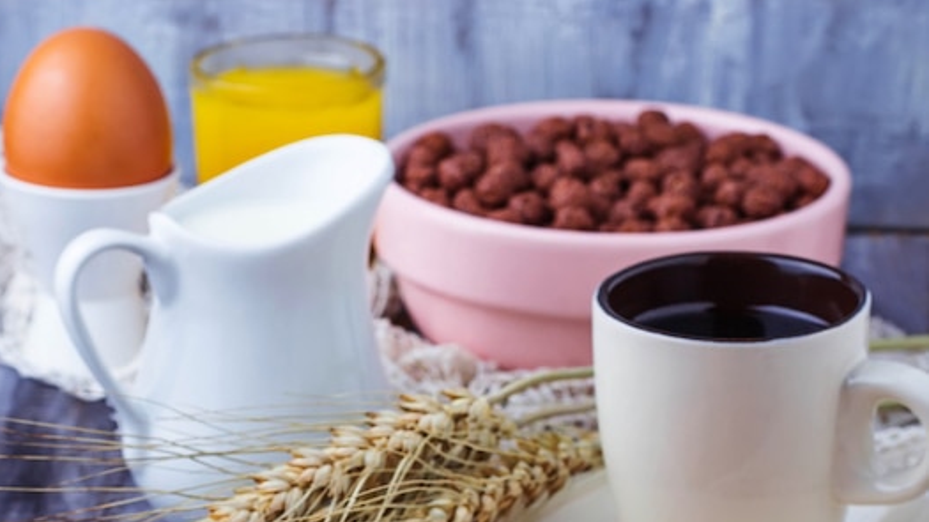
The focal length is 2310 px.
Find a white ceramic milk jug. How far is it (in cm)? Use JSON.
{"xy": [245, 315], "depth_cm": 55.2}
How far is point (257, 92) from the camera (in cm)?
66.2
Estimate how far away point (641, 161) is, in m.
0.642
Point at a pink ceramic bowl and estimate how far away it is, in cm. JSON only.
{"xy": [567, 268], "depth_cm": 60.6}
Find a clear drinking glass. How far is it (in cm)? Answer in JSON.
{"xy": [282, 94], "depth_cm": 66.6}
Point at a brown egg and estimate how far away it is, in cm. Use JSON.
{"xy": [85, 115], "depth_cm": 62.9}
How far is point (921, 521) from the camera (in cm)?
54.6
